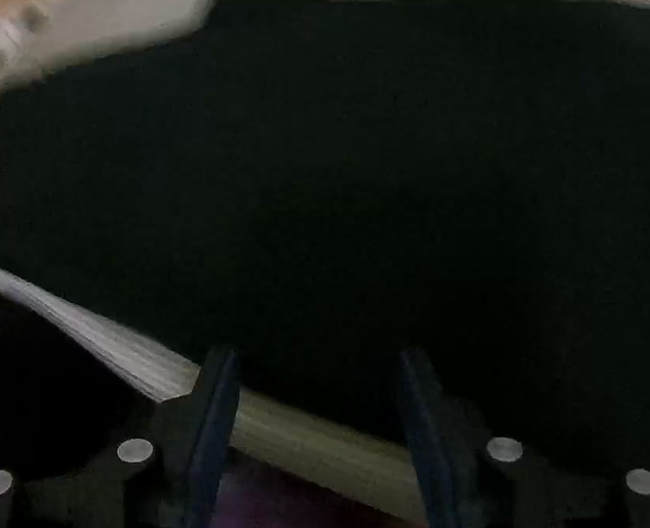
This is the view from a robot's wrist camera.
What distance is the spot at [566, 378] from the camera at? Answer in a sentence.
The camera is 0.104 m from the spot at [566, 378].

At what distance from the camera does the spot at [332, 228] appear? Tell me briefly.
Maybe 0.153 m.

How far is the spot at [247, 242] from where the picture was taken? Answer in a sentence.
The spot at [247, 242] sits about 0.164 m away.

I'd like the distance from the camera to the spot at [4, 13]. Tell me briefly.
Roughly 0.600 m from the viewpoint.

